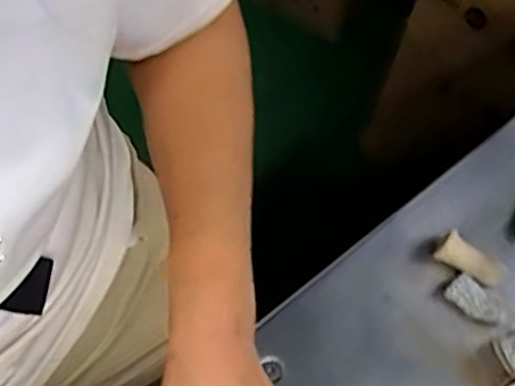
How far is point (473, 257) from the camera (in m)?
0.466
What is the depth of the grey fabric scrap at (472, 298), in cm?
46.1
